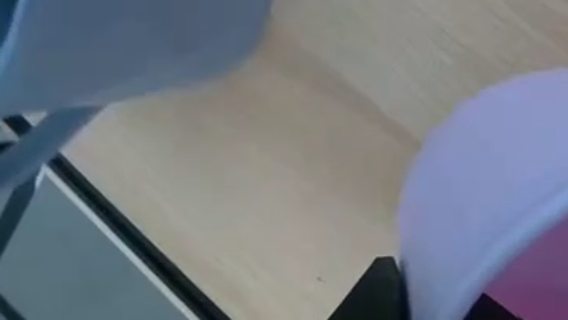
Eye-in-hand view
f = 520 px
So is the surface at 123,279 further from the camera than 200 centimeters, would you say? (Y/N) N.
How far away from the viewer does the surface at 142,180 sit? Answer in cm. 22.0 centimeters.
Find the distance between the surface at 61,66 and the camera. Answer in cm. 11.7 centimeters.
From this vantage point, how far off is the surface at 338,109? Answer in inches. 6.9 inches.
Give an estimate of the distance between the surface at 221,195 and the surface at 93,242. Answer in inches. 61.5 inches.
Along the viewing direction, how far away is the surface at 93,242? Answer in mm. 1646 millimeters.
